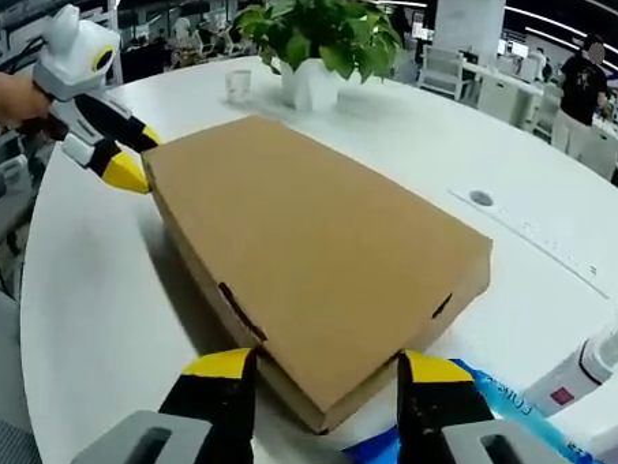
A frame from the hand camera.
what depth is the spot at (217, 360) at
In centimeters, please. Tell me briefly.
Around 9.5 cm.

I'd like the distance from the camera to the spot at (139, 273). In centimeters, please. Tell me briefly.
Roughly 25.5 cm.

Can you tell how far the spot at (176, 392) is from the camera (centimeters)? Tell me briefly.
The spot at (176, 392) sits about 7.3 cm away.

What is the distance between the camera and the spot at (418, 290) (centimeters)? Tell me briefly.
Looks like 13.1 cm.

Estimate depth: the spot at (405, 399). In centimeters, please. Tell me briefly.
Somewhere near 7.8 cm.

